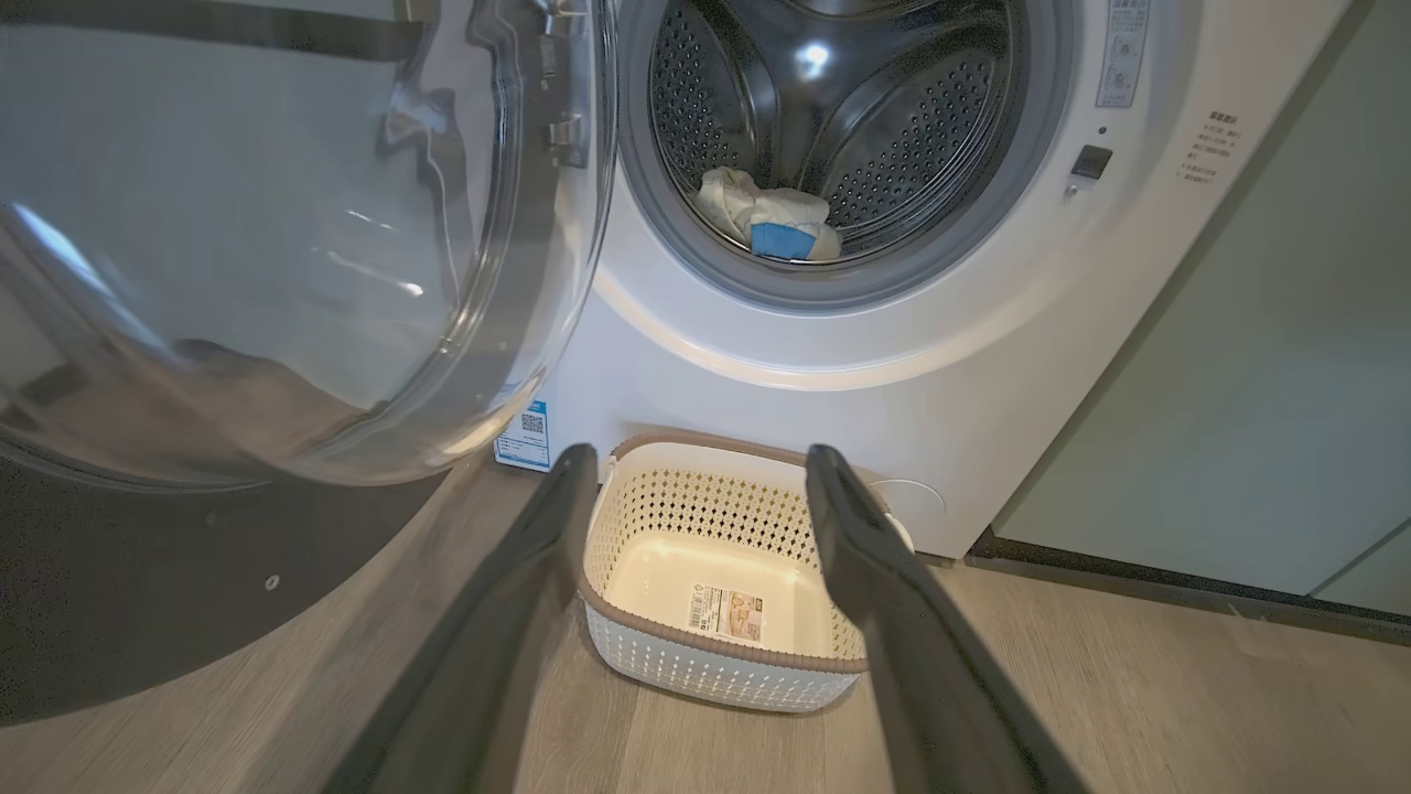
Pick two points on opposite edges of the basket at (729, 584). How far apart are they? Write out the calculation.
Real span ≈ 24.3 cm
Edges: (708, 699), (756, 447)
Span in pixels = √((756 − 708)² + (699 − 447)²) = 257 px
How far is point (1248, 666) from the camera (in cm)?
61.1
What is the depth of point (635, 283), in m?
0.505
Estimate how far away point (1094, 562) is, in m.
0.652
